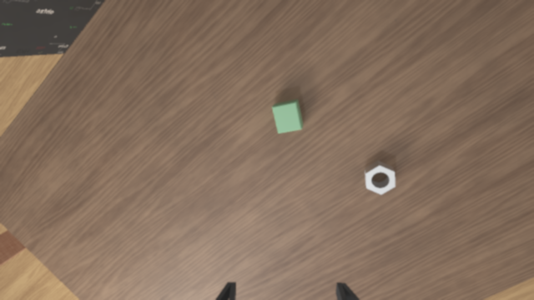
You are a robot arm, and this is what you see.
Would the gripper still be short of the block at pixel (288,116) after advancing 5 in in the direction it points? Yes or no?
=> yes
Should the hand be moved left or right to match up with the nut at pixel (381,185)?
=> right
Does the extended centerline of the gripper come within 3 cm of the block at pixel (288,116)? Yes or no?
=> yes
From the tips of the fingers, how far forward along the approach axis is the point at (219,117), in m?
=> 0.296 m
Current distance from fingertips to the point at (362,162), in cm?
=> 28.6 cm
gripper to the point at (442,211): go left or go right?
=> right
